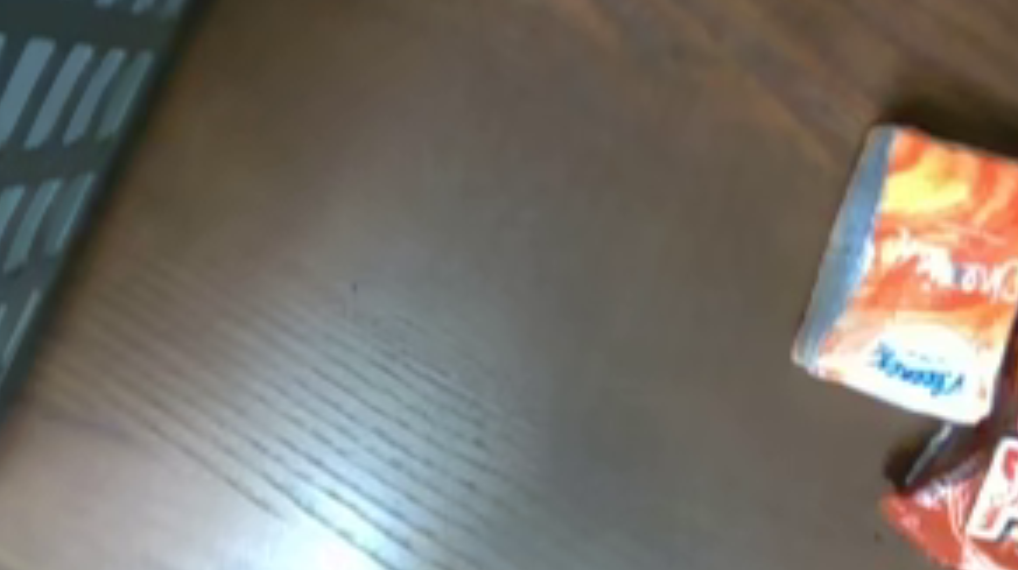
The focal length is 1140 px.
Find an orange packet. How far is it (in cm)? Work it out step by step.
Pixel: (946, 215)
Edge pixels: (883, 401), (972, 147)
Apparent size = sqrt((972 - 883)^2 + (401 - 147)^2) = 269 px
Real size: about 7.3 cm
Distance = focal length * real size / apparent size = 1140 * 7.3 / 269 = 30.9 cm
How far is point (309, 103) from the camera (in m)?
0.35
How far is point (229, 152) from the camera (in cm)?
35.1
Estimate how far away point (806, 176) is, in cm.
34.0
